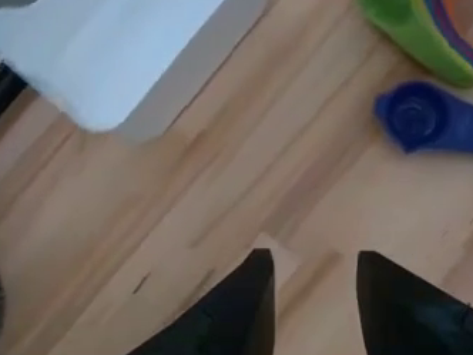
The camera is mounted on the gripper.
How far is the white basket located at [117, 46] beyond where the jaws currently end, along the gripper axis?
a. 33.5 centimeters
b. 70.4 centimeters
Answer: a.
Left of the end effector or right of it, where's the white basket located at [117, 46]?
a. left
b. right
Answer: a.
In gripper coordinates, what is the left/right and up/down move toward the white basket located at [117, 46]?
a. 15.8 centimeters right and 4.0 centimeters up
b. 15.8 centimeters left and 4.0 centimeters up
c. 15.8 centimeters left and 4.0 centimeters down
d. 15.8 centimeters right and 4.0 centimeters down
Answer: b.
